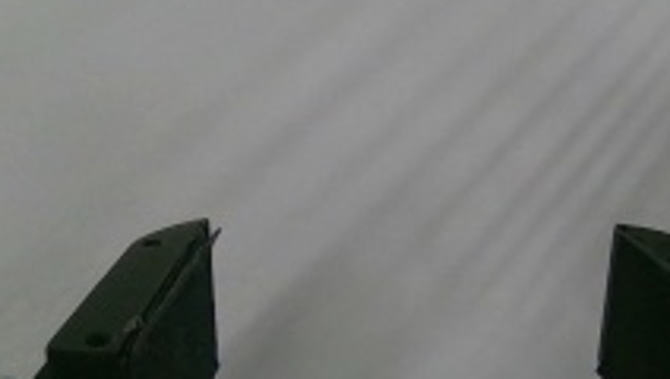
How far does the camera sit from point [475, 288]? 14.6 cm or so.
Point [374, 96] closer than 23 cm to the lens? Yes
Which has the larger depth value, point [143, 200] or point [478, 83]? The more distant is point [478, 83].
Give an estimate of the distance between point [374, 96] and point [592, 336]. approx 7.2 cm
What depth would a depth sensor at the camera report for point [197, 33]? It's 16.2 cm away.
